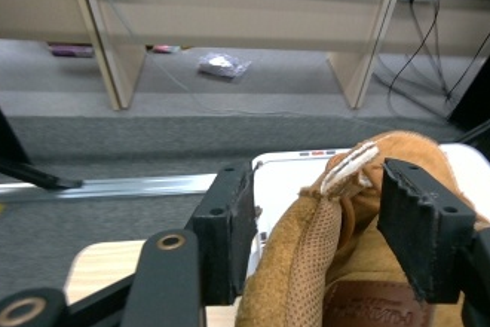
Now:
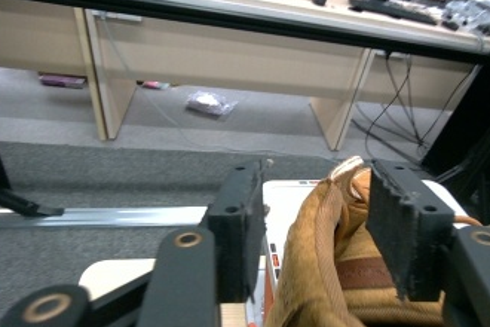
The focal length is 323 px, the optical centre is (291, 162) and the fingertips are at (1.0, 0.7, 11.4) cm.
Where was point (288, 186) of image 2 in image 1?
[287, 159]
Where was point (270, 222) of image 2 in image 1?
[267, 217]
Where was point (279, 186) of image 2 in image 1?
[278, 160]
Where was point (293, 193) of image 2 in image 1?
[293, 167]
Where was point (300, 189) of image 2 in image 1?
[300, 162]
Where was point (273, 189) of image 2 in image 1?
[269, 163]
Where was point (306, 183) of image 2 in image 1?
[308, 155]
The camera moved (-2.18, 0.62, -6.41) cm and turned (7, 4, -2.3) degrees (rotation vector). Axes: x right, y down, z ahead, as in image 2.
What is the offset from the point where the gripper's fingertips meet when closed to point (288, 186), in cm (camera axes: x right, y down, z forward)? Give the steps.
In image 1: (287, 159)
Lens distortion: small
With the camera's turn undone = (287, 159) rotated by (-7, -4, 2.3) degrees = (264, 198)
Disparity in x = 264 - 288 = -24 px
Pixels from centre = 264 - 291 = -27 px
Depth = (focal length * move right - pixels from centre * move ahead) / disparity = (323 * (-2.18) - (-27) * (-6.41)) / (-24) = (-704.14 - 173.07) / (-24) = -877.21 / (-24) = 36.6 cm
Right of the camera = (x - centre x) * depth / focal length = (288 - 291) * 36.6 / 323 = -0.3 cm
Down from the camera = (y - centre y) * depth / focal length = (186 - 162) * 36.6 / 323 = 2.7 cm
From the fingertips = (right, down, depth) - fingertips = (-0.3, 2.7, 36.6) - (1.0, 0.7, 11.4) = (-1.3, 2.0, 25.2) cm
Between the fingers? no
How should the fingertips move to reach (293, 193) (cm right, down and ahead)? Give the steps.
In image 1: (293, 167)
Lens distortion: small
With the camera's turn undone = (293, 167) rotated by (-7, -4, 2.3) degrees = (269, 206)
Disparity in x = 269 - 293 = -24 px
Pixels from centre = 269 - 291 = -22 px
Depth = (focal length * move right - pixels from centre * move ahead) / disparity = (323 * (-2.18) - (-22) * (-6.41)) / (-24) = (-704.14 - 141.02) / (-24) = -845.16 / (-24) = 35.2 cm
Right of the camera = (x - centre x) * depth / focal length = (293 - 291) * 35.2 / 323 = 0.2 cm
Down from the camera = (y - centre y) * depth / focal length = (193 - 162) * 35.2 / 323 = 3.4 cm
From the fingertips = (right, down, depth) - fingertips = (0.2, 3.4, 35.2) - (1.0, 0.7, 11.4) = (-0.8, 2.7, 23.8) cm
Between the fingers? no
